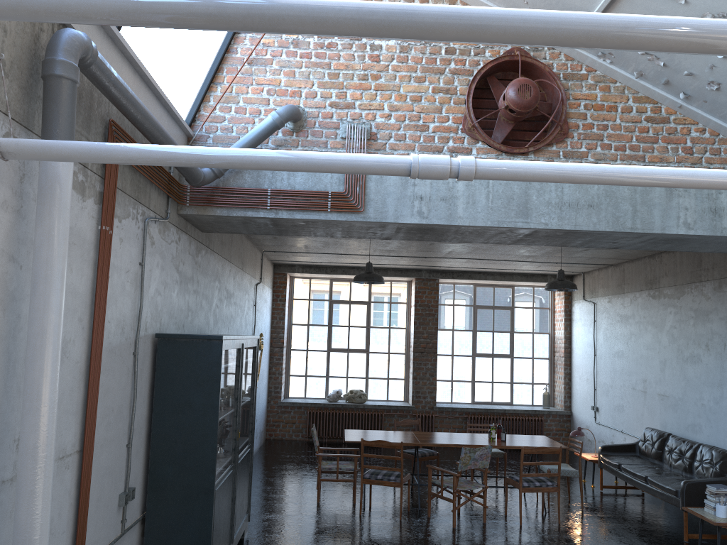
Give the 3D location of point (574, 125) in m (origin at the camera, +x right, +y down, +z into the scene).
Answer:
(2.11, -1.47, 6.28)

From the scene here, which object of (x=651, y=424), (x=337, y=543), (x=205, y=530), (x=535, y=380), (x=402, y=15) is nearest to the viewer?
(x=402, y=15)

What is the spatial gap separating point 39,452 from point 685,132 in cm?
624

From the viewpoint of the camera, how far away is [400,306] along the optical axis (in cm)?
1509

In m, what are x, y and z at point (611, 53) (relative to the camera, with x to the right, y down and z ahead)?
(2.37, -2.09, 6.02)

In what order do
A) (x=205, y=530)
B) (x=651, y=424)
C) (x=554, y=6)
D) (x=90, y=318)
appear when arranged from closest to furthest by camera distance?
(x=90, y=318) → (x=205, y=530) → (x=554, y=6) → (x=651, y=424)

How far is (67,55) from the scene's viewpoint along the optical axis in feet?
10.1

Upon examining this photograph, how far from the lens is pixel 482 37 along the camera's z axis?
1554mm

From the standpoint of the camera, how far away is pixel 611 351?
12.2 m

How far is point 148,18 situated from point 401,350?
13.8m

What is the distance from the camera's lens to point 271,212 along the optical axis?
19.6ft

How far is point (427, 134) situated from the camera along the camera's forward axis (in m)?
6.22

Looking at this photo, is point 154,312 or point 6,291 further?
point 154,312

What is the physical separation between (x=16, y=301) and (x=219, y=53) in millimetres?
3826

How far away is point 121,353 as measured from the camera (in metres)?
4.61

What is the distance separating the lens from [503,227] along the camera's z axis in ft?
19.9

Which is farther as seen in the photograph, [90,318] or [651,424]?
[651,424]

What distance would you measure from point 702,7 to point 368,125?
2953 mm

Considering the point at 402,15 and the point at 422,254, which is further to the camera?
the point at 422,254

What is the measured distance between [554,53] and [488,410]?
9372 mm

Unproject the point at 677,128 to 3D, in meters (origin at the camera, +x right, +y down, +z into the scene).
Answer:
(3.15, -1.44, 6.31)

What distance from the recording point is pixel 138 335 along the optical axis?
4.90 m

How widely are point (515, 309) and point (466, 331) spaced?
1.33 m
